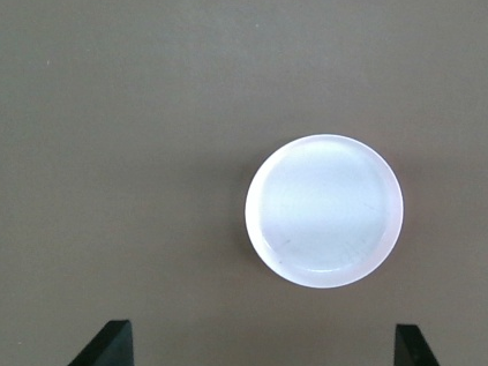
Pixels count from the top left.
What's the sideways correction so the jaws line up with the plate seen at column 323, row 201, in inches? A rough figure will do.
=> 2 inches right.
Tell me the distance from the viewpoint to the plate. Use inches. A rough figure will do.
=> Approximately 21 inches.
